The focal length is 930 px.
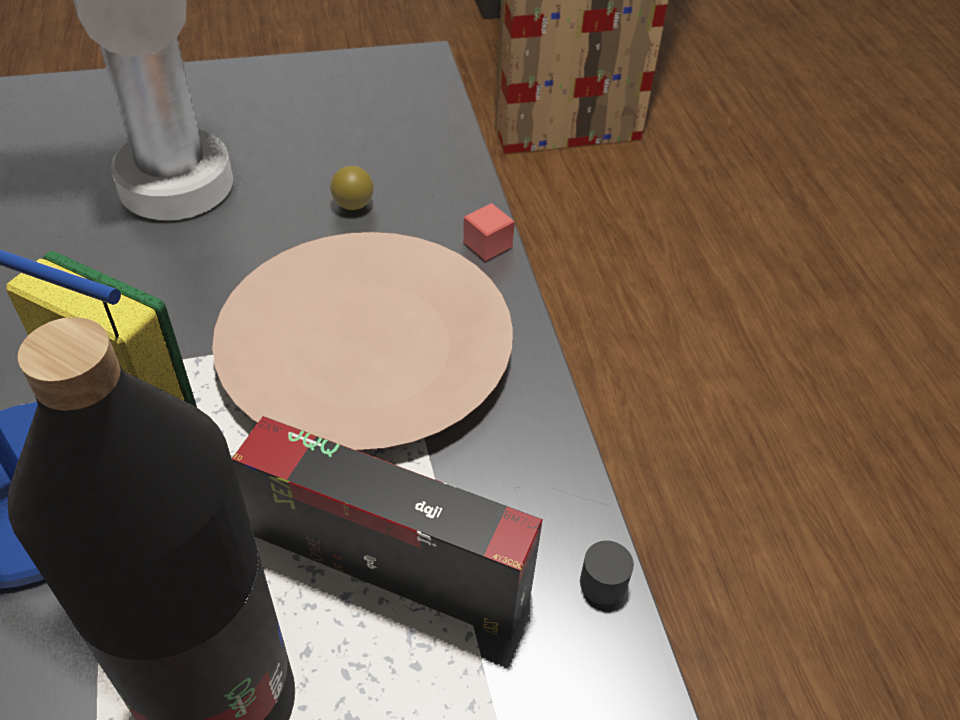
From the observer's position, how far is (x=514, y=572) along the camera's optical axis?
52.0cm

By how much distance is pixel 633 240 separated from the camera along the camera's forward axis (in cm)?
189.7

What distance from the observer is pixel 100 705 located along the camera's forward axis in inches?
21.59

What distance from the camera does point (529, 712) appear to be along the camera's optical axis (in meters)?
0.56

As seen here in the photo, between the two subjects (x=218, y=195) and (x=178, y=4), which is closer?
(x=178, y=4)

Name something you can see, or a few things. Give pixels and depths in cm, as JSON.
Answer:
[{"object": "bottle", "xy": [145, 536], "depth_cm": 35.1}, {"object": "box", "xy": [389, 526], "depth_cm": 54.1}]

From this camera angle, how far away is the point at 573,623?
59.4 cm

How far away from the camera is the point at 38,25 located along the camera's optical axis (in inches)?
93.87

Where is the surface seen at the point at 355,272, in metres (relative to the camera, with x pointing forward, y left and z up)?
(0.792, 0.107, 0.075)

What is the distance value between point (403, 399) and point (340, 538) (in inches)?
6.12

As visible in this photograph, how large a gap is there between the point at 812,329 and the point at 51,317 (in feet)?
5.08

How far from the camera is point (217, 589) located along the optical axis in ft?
1.31

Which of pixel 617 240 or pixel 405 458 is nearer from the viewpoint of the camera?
pixel 405 458

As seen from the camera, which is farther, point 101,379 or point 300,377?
point 300,377

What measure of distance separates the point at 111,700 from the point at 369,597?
0.535ft

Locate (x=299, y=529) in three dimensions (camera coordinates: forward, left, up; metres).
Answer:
(0.591, 0.115, -0.108)

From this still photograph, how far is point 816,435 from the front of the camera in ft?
5.17

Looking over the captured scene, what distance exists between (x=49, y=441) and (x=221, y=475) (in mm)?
68
